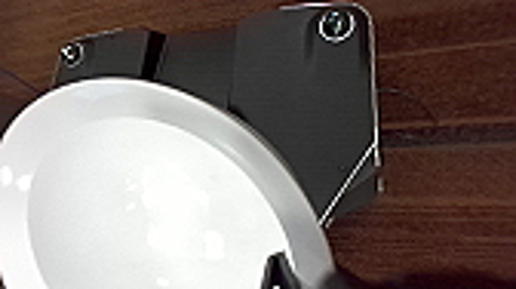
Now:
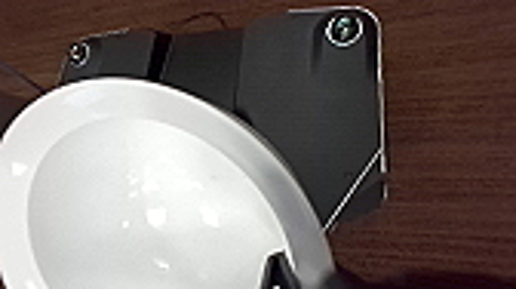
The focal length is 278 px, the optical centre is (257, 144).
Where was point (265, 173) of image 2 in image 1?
moved
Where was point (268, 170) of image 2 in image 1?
moved
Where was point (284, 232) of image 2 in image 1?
moved
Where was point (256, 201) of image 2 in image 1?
moved
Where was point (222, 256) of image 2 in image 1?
out of view
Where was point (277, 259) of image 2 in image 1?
on the gripper
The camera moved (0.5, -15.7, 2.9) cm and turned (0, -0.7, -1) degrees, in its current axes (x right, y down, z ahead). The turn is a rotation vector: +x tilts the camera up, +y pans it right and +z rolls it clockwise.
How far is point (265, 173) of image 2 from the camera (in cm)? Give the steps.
Same point in image 1: it moved, so can't triangulate
Estimated depth ≈ 12.4 cm
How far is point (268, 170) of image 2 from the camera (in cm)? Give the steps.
Same point in image 1: it moved, so can't triangulate
Estimated depth ≈ 12.4 cm
